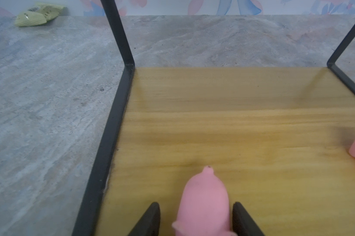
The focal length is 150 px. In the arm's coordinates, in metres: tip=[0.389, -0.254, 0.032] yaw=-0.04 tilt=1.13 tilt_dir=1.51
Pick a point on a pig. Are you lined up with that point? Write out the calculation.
Pig: at (203, 209)
Where the gripper would land if lowered straight down: (195, 210)
Offset right in the picture ≈ 0.004 m
Offset up in the picture ≈ -0.003 m
Picture right, in the arm's axes = (cos(yaw), sin(yaw)) = (cos(-0.04), sin(-0.04)) = (0.999, -0.040)
Picture up, in the arm's axes = (-sin(yaw), cos(yaw)) = (0.040, 0.999)
Move = offset right · picture right + offset up · picture up = 0.004 · (0.999, -0.040) + (-0.003) · (0.040, 0.999) = (0.004, -0.003) m
Goal = tip + move = (0.389, -0.254) + (0.004, -0.003) = (0.393, -0.257) m
Distance to move = √(0.004² + (-0.003)²) = 0.005 m
Lined up (within 0.02 m)? 0.005 < 0.02, so yes
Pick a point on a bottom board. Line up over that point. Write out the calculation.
Bottom board: at (239, 128)
Where the gripper would land if lowered straight down: (195, 210)
Offset right in the picture ≈ 0.044 m
Offset up in the picture ≈ 0.068 m
Picture right, in the arm's axes = (cos(yaw), sin(yaw)) = (cos(-0.04), sin(-0.04)) = (0.999, -0.040)
Picture up, in the arm's axes = (-sin(yaw), cos(yaw)) = (0.040, 0.999)
Move = offset right · picture right + offset up · picture up = 0.044 · (0.999, -0.040) + 0.068 · (0.040, 0.999) = (0.047, 0.066) m
Goal = tip + move = (0.389, -0.254) + (0.047, 0.066) = (0.436, -0.188) m
Distance to move = √(0.047² + 0.066²) = 0.081 m
Lined up before the move (within 0.02 m)? 0.081 ≥ 0.02, so no
